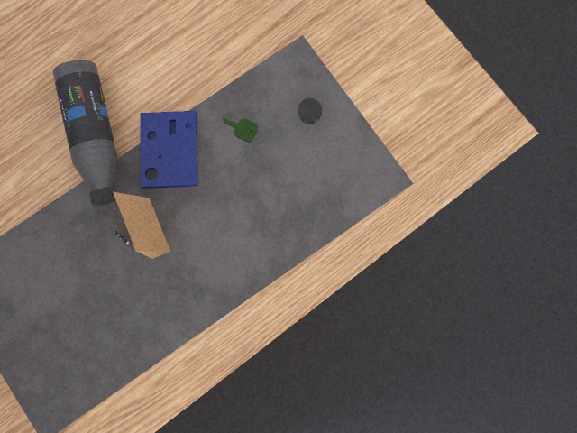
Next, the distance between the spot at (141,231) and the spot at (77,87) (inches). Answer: 8
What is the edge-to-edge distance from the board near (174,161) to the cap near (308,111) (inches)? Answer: 5
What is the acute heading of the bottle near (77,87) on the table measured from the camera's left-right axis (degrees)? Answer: 75
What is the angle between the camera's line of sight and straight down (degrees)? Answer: 9
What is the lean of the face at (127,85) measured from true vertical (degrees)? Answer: 90
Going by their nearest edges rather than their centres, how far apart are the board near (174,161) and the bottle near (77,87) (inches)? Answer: 1
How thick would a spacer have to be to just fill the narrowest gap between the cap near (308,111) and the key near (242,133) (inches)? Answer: 2
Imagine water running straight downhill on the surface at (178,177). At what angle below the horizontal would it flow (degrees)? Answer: 0
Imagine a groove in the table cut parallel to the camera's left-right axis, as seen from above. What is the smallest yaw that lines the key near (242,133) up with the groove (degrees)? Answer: 26
